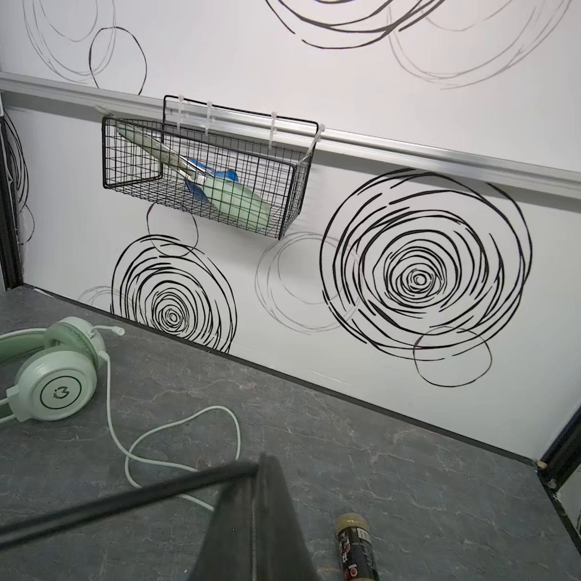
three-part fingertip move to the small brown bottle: 4.7 inches to the right; 12.5 inches down; 5.2 inches forward
